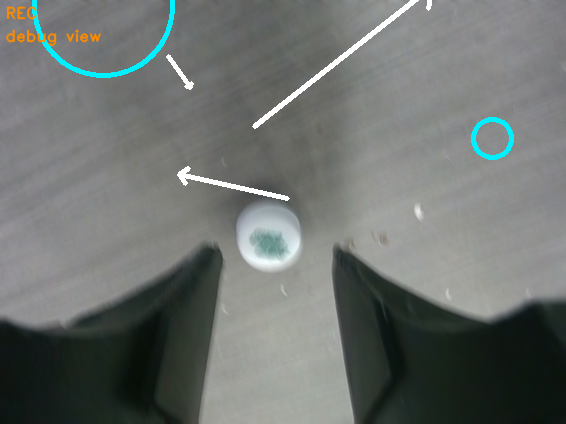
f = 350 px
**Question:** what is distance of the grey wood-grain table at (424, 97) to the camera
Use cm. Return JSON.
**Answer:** {"answer_cm": 14}

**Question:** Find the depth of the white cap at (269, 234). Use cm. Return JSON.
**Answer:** {"answer_cm": 16}

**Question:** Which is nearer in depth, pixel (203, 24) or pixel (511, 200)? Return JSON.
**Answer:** {"answer": "pixel (203, 24)"}

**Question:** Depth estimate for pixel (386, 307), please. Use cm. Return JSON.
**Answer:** {"answer_cm": 8}

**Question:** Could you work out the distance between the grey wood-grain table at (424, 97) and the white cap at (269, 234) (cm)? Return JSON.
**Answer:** {"answer_cm": 9}

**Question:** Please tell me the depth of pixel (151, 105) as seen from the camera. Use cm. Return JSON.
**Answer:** {"answer_cm": 14}

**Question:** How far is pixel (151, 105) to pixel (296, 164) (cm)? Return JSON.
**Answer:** {"answer_cm": 6}

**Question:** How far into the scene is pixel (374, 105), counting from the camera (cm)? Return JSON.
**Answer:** {"answer_cm": 14}

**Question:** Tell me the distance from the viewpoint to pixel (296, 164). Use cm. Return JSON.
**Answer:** {"answer_cm": 15}

